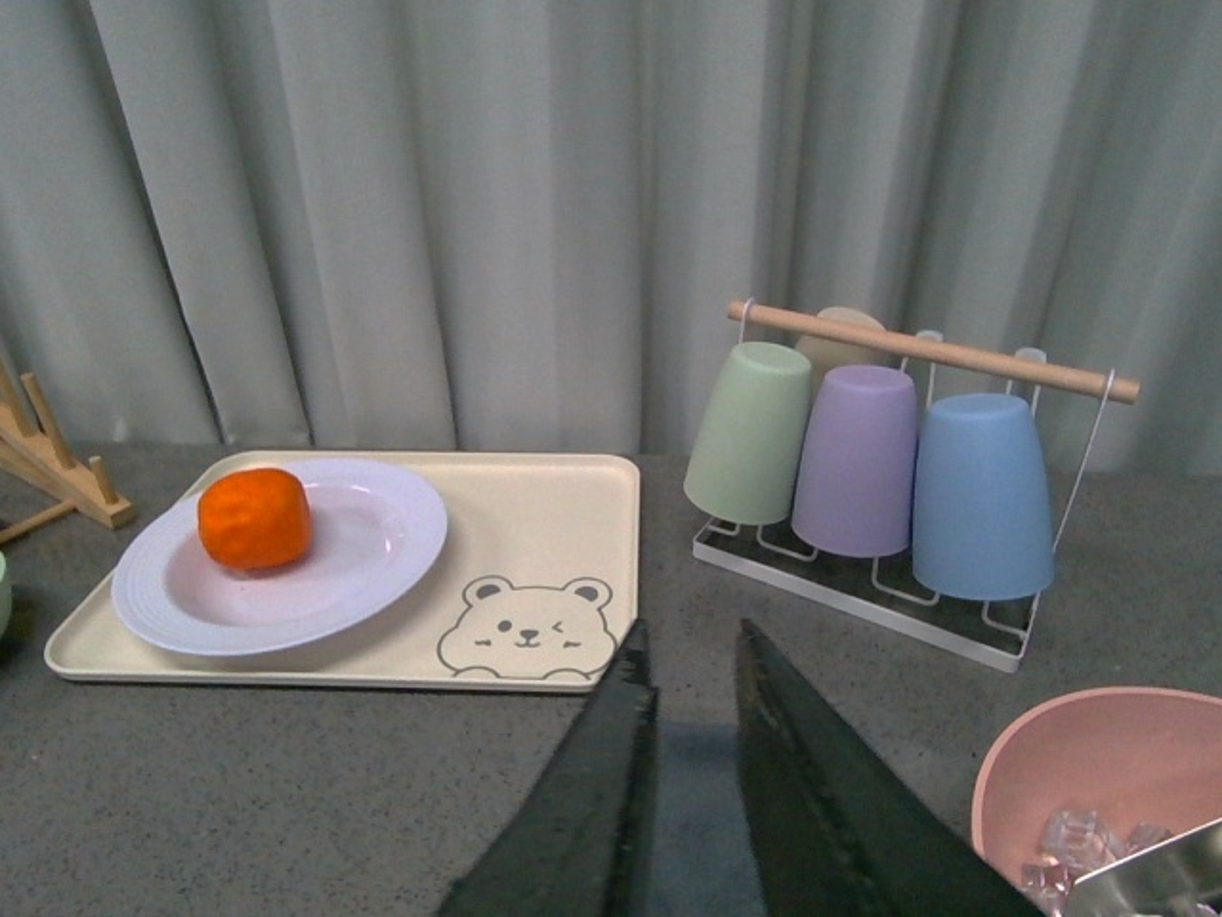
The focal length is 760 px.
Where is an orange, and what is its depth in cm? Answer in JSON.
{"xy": [252, 514], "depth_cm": 51.4}
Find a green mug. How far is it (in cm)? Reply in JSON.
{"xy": [739, 478], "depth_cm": 50.1}
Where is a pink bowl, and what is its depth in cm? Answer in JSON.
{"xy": [1121, 753], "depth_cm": 32.9}
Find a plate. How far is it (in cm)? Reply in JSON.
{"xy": [375, 514], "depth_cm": 60.9}
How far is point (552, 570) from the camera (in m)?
0.558
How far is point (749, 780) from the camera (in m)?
0.089
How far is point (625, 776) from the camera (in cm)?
7.1
